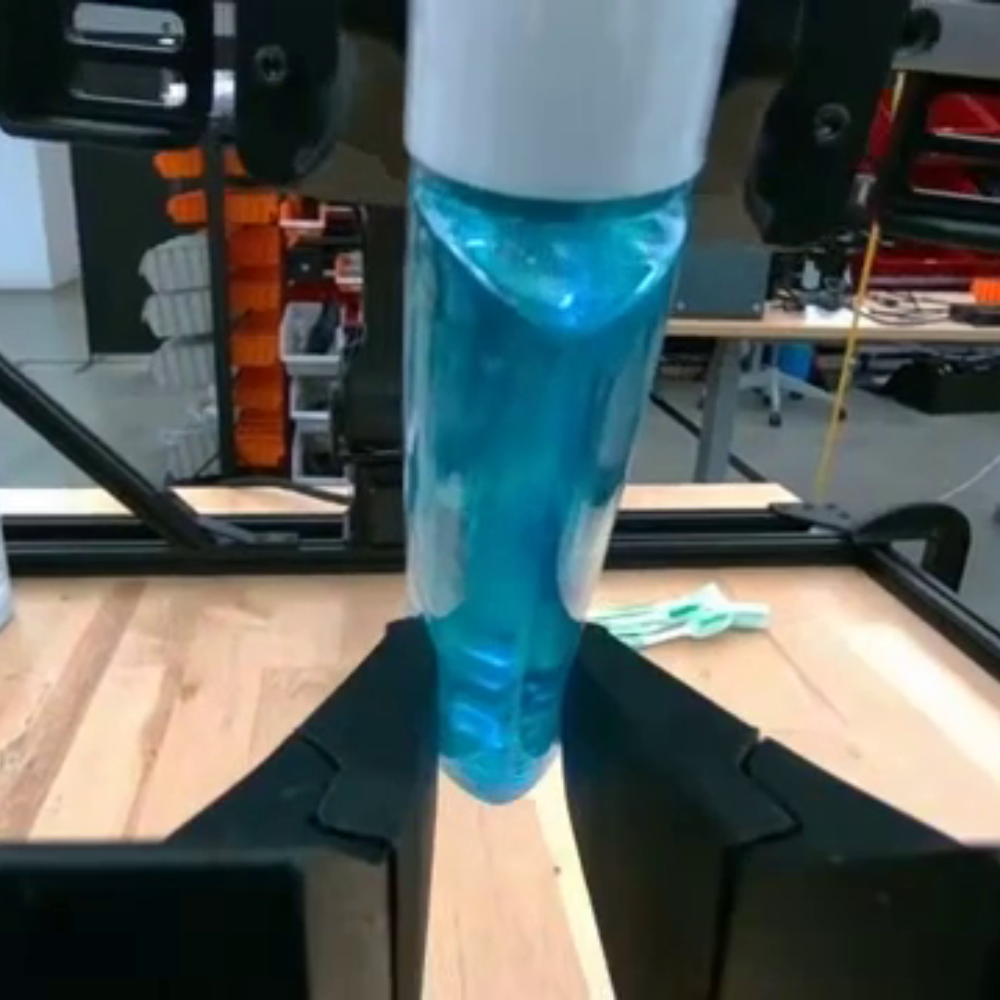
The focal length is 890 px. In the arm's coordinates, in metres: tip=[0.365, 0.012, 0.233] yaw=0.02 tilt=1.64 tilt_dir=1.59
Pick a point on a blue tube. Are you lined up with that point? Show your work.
Blue tube: at (543, 276)
Spot straight below the gripper: below the picture
Offset right in the picture ≈ 0.000 m
Offset up in the picture ≈ -0.026 m, after correcting for the viewing angle (in raw pixels, the point is above the landing spot)
Picture right, in the arm's axes = (cos(yaw), sin(yaw)) = (cos(0.02), sin(0.02)) = (1.000, 0.020)
Picture up, in the arm's axes = (-sin(yaw), cos(yaw)) = (-0.020, 1.000)
Move = offset right × picture right + offset up × picture up = 0.000 × (1.000, 0.020) + (-0.026) × (-0.020, 1.000) = (0.001, -0.026) m
New position = tip + move = (0.365, 0.012) + (0.001, -0.026) = (0.366, -0.014) m
Length of the move = √(0.001² + (-0.026)²) = 0.026 m
Lined up (within 0.02 m)? 0.026 ≥ 0.02, so no
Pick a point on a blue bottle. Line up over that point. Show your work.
Blue bottle: at (529, 440)
Spot straight below the gripper: below the picture
Offset right in the picture ≈ 0.001 m
Offset up in the picture ≈ -0.022 m, after correcting for the viewing angle (in raw pixels, the point is above the landing spot)
Picture right, in the arm's axes = (cos(yaw), sin(yaw)) = (cos(0.02), sin(0.02)) = (1.000, 0.020)
Picture up, in the arm's axes = (-sin(yaw), cos(yaw)) = (-0.020, 1.000)
Move = offset right × picture right + offset up × picture up = 0.001 × (1.000, 0.020) + (-0.022) × (-0.020, 1.000) = (0.001, -0.022) m
New position = tip + move = (0.365, 0.012) + (0.001, -0.022) = (0.366, -0.010) m
Length of the move = √(0.001² + (-0.022)²) = 0.022 m
Lined up to begin with (within 0.02 m)? 0.022 ≥ 0.02, so no
